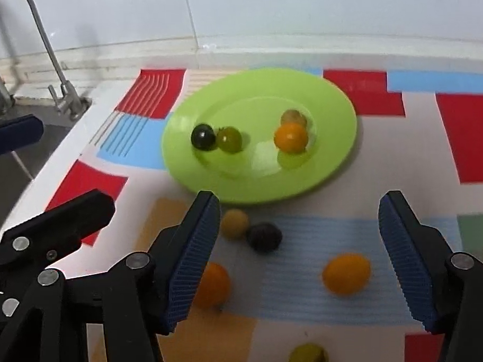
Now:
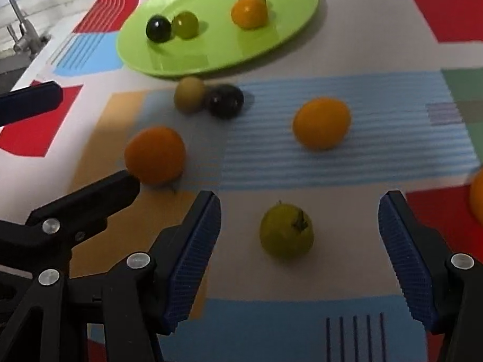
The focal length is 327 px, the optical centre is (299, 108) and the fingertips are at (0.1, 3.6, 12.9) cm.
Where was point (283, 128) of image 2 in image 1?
[314, 268]
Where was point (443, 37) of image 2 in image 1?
[466, 177]
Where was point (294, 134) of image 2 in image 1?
[323, 281]
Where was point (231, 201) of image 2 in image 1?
[267, 329]
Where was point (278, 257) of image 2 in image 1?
out of view
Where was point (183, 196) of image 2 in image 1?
[226, 316]
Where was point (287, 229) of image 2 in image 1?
out of view
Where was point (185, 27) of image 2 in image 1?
[229, 143]
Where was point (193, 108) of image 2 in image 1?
[235, 236]
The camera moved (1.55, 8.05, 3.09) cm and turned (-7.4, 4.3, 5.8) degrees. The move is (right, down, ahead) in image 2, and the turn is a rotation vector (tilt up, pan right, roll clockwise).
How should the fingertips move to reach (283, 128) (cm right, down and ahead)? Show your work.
Match in image 1: (314, 268)
Lens distortion: too large to triangulate
Estimated depth ≈ 22.2 cm
Right of the camera = (x - centre x) · depth / focal length = (283 - 299) · 22.2 / 327 = -1.1 cm
Down from the camera = (y - centre y) · depth / focal length = (128 - 108) · 22.2 / 327 = 1.4 cm
From the fingertips = (right, down, depth) - fingertips = (-1.1, 1.4, 22.2) - (0.1, 3.6, 12.9) = (-1.2, -2.2, 9.3) cm
Between the fingers? no
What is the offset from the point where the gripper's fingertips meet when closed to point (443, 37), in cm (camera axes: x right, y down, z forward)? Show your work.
Match in image 1: (466, 177)
Lens distortion: too large to triangulate
Estimated depth ≈ 28.2 cm
Right of the camera ≈ 13.6 cm
Down from the camera ≈ -6.7 cm
From the fingertips = (right, down, depth) - fingertips = (13.6, -6.7, 28.2) - (0.1, 3.6, 12.9) = (13.5, -10.3, 15.3) cm
Between the fingers? no
